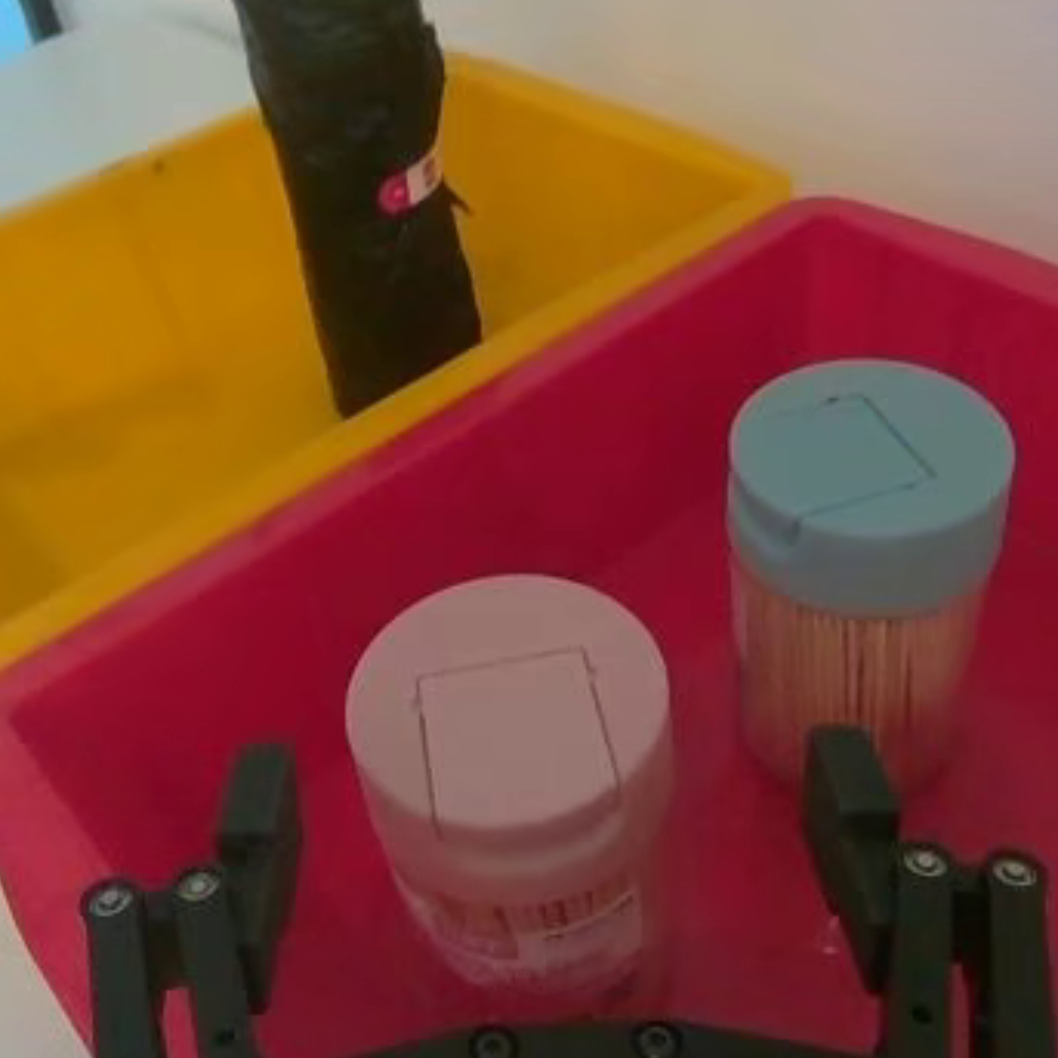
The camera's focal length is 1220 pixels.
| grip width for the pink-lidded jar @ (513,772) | 5 cm. |
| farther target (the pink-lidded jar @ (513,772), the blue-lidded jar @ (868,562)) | The blue-lidded jar. |
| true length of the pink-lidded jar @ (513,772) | 7 cm. |
